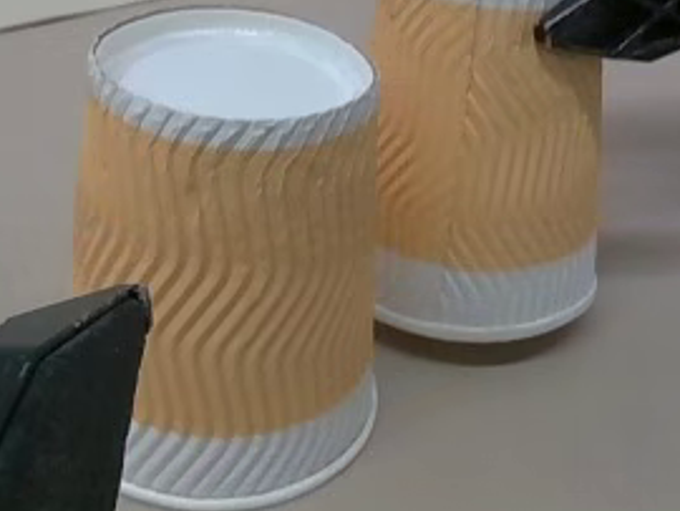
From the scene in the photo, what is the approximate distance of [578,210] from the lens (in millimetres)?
250

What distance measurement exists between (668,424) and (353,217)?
0.103m

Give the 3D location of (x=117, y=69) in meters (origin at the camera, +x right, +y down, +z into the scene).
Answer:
(-0.041, -0.035, 0.188)

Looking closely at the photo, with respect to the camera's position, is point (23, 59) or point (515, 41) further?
point (23, 59)

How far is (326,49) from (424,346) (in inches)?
3.63

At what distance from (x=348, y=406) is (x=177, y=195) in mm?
68

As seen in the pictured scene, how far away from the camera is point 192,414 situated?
204 millimetres

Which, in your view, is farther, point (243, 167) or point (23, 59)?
point (23, 59)

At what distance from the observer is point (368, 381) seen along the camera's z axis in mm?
231

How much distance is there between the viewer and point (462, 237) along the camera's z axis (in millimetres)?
242

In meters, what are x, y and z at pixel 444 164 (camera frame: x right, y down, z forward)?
(0.025, -0.021, 0.235)

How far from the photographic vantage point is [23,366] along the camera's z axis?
7.7 centimetres

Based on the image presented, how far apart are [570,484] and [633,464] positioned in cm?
1.8

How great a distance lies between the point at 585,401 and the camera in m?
0.251

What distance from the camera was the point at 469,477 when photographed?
8.94 inches

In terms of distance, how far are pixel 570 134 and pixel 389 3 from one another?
0.176ft

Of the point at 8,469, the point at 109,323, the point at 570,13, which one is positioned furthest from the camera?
the point at 570,13

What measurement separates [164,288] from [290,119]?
40mm

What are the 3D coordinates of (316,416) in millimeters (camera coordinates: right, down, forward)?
(-5, 35, 216)

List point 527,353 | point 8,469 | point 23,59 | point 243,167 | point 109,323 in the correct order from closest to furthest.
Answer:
point 8,469, point 109,323, point 243,167, point 527,353, point 23,59

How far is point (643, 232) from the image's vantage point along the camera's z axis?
1.044 ft

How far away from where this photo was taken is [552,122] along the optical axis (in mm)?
235

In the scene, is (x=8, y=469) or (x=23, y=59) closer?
(x=8, y=469)
